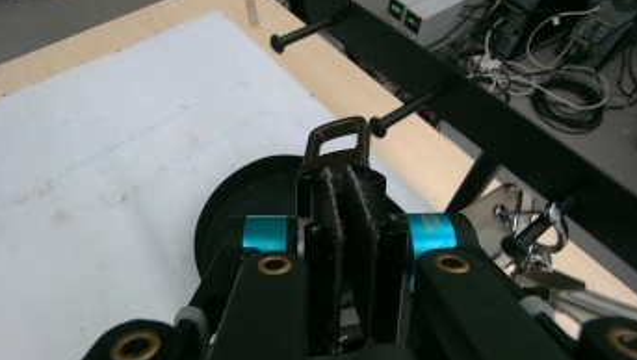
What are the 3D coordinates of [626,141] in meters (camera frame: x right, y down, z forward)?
(0.943, -0.116, 1.290)

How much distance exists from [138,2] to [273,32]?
1310mm

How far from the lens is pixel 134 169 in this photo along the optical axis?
1.191ft

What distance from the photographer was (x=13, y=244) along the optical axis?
1.039 ft

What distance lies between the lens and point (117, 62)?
1.458 feet

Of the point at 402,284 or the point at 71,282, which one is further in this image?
the point at 71,282

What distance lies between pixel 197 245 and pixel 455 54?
136.9cm

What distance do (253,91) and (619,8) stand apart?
1.41 metres

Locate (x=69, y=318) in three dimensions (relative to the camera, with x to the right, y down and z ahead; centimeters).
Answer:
(-18.5, 10.3, 28.6)

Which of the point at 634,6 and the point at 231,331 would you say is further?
the point at 634,6

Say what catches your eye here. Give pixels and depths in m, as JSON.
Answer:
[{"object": "black peg", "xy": [407, 114], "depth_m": 0.164}, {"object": "black rail", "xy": [498, 119], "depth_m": 0.162}]

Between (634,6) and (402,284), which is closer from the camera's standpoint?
(402,284)

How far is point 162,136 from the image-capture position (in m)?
0.39

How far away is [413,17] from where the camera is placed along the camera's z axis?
4.488ft

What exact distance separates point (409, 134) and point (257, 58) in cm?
19.0

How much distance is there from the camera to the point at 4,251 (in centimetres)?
31.3

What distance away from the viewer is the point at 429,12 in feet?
4.46

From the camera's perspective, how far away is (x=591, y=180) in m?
0.15
